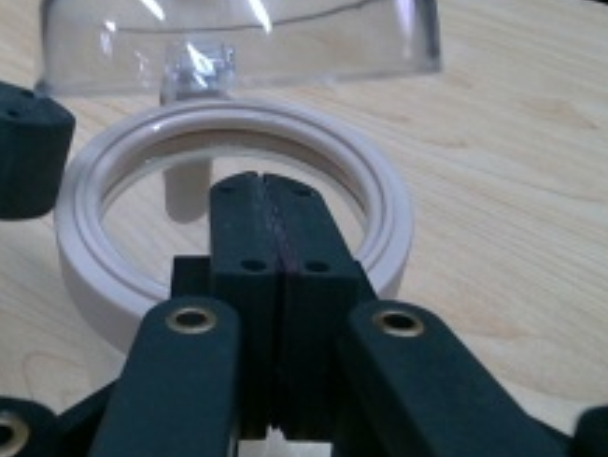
Camera distance of the surface at (278, 276)?
A) 3.3 inches B) 4.8 inches
A

Is the distance from the camera to the surface at (360, 200) smaller than the distance from the camera to the surface at (432, 225)?
A) Yes B) No
A

Measure the straight-line distance from the surface at (127, 105) to the surface at (278, 276).
A) 10.4 inches B) 1.5 inches C) 2.9 inches D) 5.5 inches
A

Need the camera-distance difference: the surface at (242, 225) minus the surface at (186, 385).
1.2 inches

Is it the surface at (427, 79) or the surface at (127, 105) that's farther from the camera?
A) the surface at (427, 79) B) the surface at (127, 105)
A

